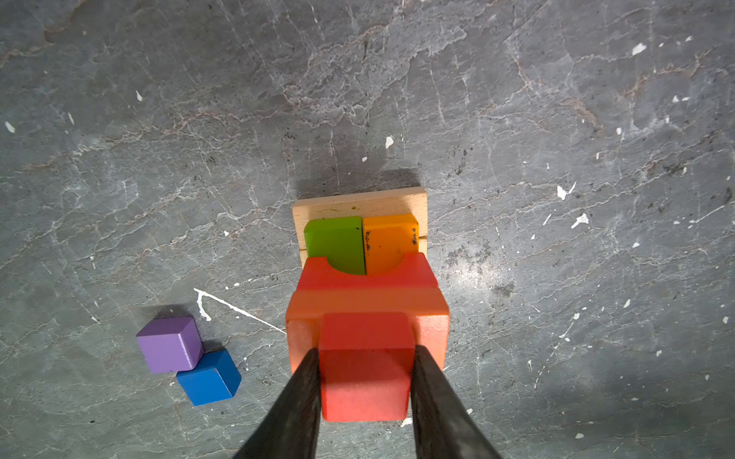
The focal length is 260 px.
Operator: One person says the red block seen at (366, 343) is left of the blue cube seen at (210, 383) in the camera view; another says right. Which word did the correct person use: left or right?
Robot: right
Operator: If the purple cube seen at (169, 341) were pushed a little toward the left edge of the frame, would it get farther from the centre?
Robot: yes
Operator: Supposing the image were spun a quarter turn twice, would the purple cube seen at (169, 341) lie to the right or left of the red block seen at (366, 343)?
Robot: right
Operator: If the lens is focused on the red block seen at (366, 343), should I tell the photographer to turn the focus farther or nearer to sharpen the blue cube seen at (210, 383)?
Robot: farther
